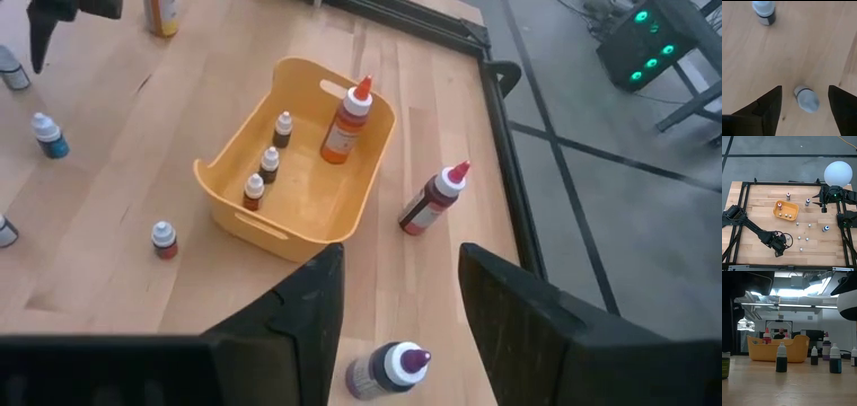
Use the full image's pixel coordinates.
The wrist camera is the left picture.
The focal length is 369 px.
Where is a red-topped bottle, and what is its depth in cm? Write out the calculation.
Pixel: (343, 122)
Opposite edges: (335, 113), (363, 125)
Apparent span = sqrt((363 - 335)^2 + (125 - 113)^2) = 30 px
Real span: about 3.2 cm
Distance from the camera = focal length * real span / apparent span = 369 * 3.2 / 30 = 39.4 cm
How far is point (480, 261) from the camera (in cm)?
8.9
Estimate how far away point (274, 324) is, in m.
0.06
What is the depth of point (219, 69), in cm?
46.1
